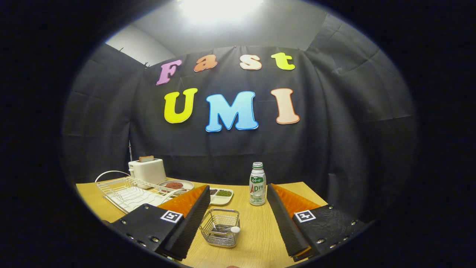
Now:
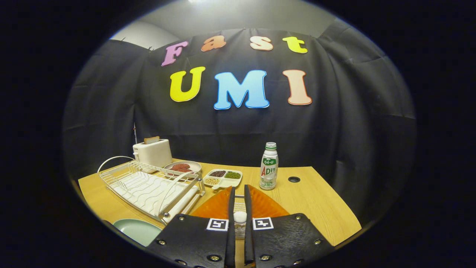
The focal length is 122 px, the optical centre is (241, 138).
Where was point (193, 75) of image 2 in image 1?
[186, 96]
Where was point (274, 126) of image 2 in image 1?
[264, 146]
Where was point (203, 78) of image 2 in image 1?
[195, 100]
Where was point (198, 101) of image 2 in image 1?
[191, 123]
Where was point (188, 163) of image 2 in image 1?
[181, 182]
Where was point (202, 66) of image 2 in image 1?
[194, 87]
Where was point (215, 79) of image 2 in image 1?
[207, 101]
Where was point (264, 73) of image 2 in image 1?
[252, 94]
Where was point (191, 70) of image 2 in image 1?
[184, 92]
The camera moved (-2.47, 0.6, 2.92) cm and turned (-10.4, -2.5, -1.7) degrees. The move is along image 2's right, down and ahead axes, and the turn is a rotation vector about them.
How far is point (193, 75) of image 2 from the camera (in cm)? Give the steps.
In image 1: (186, 96)
Lens distortion: too large to triangulate
Estimated depth ≈ 71.4 cm
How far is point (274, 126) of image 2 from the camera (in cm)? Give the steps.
In image 1: (264, 146)
Lens distortion: small
With the camera's turn undone = (264, 146) rotated by (10.4, 2.5, 1.7) degrees = (270, 125)
Disparity in x = 270 - 274 = -4 px, too small to triangulate
Estimated depth ≈ 70.8 cm
